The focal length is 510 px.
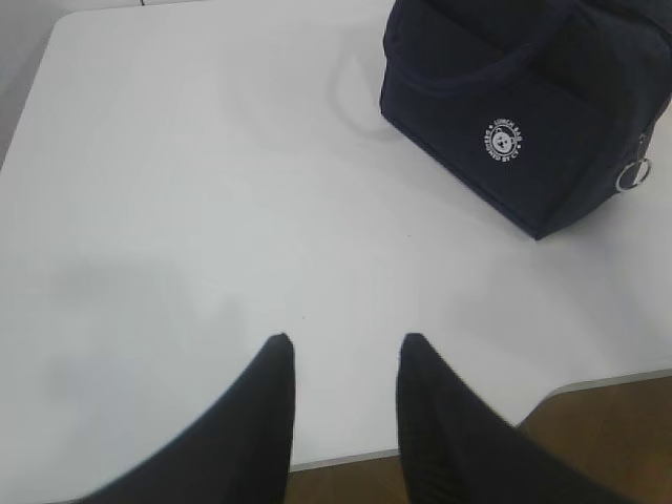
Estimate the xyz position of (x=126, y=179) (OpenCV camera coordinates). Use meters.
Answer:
(-0.198, -0.053, 0.491)

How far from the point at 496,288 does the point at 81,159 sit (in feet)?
1.331

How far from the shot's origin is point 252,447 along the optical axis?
74 mm

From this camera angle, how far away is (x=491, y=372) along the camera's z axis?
366 millimetres

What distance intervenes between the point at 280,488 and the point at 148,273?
0.358m

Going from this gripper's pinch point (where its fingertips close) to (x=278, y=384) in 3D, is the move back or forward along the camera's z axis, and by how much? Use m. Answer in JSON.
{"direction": "back", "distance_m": 0.027}

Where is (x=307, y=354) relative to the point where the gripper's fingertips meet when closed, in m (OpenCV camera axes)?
(-0.024, 0.056, 0.259)

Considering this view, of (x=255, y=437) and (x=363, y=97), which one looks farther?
(x=363, y=97)

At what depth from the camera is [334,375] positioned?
36.9 centimetres

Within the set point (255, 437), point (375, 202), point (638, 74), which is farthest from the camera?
point (375, 202)

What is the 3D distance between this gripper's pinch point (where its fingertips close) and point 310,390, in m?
0.255

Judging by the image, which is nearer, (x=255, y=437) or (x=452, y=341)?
(x=255, y=437)

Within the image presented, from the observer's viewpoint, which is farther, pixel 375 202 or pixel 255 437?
pixel 375 202

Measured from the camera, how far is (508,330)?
0.385 meters

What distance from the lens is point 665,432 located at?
33.6 centimetres

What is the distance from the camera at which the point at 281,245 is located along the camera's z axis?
17.31 inches

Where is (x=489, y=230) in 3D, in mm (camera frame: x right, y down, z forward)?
(131, -4, 442)

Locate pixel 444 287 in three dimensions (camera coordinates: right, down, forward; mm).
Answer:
(86, 41, 409)

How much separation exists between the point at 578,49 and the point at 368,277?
0.712 feet

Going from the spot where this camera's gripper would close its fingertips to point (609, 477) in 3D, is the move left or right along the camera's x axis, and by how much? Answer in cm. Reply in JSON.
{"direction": "right", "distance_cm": 16.6}

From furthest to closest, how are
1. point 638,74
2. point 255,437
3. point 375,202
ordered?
point 375,202 → point 638,74 → point 255,437

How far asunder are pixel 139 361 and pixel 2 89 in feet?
1.448

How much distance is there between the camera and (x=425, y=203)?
462mm

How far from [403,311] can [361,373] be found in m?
0.060

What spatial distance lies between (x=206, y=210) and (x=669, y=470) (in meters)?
0.392

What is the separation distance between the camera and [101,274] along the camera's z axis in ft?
1.401

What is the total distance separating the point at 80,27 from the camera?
2.134 feet
